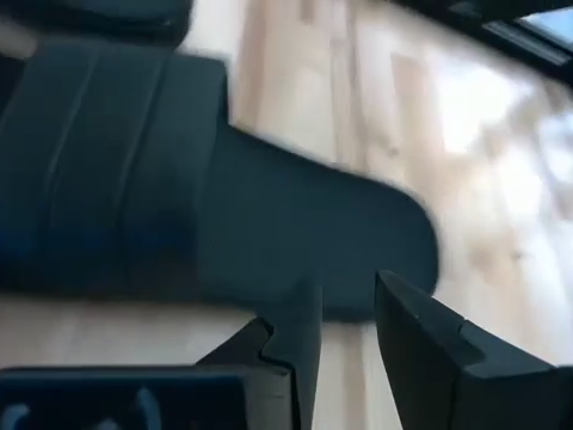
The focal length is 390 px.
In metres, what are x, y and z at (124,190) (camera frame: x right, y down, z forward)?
(-0.049, -0.007, 0.121)

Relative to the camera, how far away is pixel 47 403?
1.44 inches

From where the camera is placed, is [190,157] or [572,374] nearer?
[572,374]

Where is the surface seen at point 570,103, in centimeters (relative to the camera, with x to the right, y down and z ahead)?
(33.6, -13.3, 43.3)

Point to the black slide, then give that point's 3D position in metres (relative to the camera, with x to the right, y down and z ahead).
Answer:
(192, 204), at (-0.029, -0.003, 0.123)

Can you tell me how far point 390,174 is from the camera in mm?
261

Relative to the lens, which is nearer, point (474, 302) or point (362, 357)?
point (362, 357)

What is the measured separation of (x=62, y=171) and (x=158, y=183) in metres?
0.027

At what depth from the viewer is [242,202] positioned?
184 mm

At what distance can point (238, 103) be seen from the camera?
24.1 cm

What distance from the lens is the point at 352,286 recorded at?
185mm

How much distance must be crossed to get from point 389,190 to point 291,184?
0.062 m

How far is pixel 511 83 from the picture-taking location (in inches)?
15.75

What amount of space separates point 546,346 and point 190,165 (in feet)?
0.827

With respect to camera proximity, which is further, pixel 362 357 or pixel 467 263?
pixel 467 263

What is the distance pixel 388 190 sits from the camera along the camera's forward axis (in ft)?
0.732

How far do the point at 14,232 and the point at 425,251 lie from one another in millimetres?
184

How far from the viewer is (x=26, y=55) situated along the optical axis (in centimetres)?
20.2
